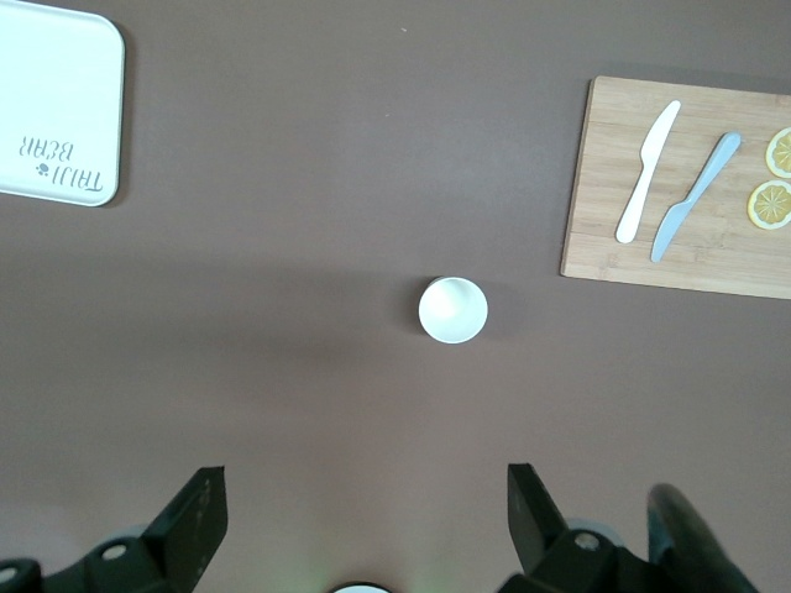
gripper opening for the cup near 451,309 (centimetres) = 7.6
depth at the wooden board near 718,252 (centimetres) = 59.2
